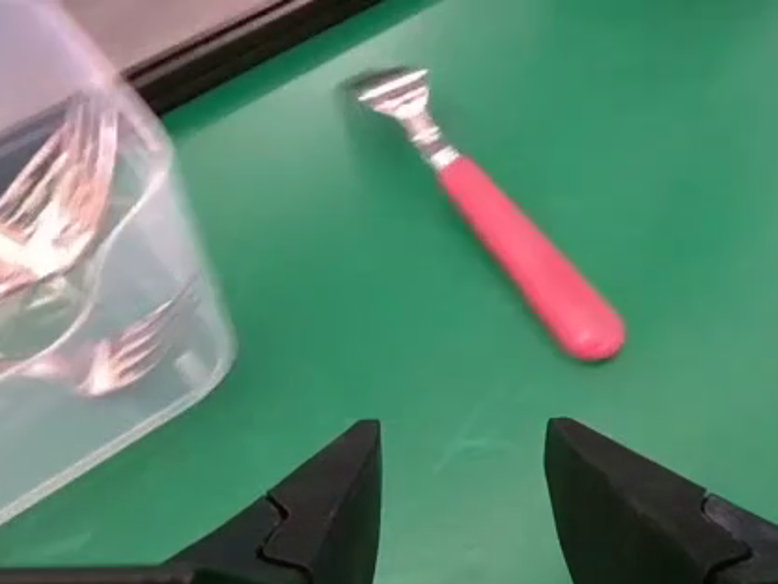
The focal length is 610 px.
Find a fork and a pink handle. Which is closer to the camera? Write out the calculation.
Fork: at (118, 361), depth ≈ 16.8 cm
Pink handle: at (583, 323), depth ≈ 19.9 cm
Comparison: 16.8 < 19.9
Closer: fork
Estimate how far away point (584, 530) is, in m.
0.09
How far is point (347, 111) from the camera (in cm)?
28.7
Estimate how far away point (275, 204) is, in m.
0.26
